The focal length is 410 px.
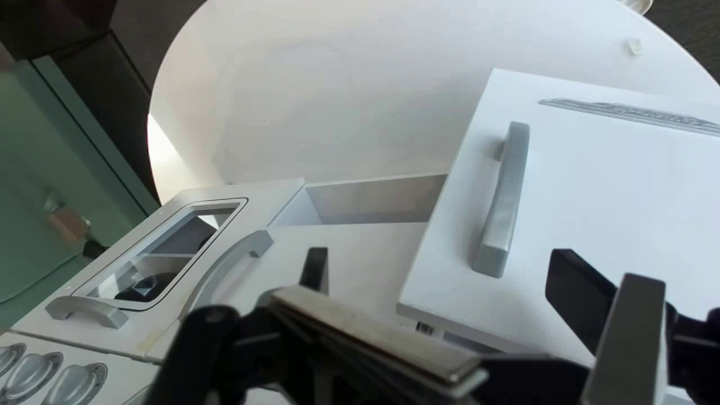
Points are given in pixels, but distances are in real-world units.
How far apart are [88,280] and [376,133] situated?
415 mm

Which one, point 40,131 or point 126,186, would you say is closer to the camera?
point 40,131

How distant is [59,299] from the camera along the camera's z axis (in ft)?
1.469

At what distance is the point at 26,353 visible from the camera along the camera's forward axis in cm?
40.7

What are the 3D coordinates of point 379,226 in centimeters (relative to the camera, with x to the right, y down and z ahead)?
(1.7, 2.1, 40.2)

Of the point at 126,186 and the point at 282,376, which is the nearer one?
the point at 282,376

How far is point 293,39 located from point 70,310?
0.407 m

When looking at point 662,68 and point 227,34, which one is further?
point 227,34

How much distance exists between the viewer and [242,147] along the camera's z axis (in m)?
0.683

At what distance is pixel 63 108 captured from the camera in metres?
1.943

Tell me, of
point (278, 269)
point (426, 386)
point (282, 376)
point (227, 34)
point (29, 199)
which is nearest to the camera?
point (426, 386)

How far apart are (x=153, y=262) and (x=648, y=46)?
24.02 inches

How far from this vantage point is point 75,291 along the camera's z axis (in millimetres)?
502

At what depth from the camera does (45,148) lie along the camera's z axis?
1986 mm

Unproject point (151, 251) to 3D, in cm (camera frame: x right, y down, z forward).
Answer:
(-28.9, 6.3, 56.5)

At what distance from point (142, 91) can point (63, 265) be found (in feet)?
3.587

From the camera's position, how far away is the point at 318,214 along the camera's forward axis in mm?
582

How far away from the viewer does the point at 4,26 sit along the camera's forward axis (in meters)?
1.931

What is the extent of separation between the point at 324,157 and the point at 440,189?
0.695 feet

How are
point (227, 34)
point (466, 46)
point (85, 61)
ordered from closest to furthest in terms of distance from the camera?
point (466, 46) < point (227, 34) < point (85, 61)

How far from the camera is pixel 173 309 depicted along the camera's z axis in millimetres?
392

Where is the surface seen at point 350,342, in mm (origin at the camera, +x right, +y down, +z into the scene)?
(-3, 31, 92)

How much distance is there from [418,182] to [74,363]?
38.6cm
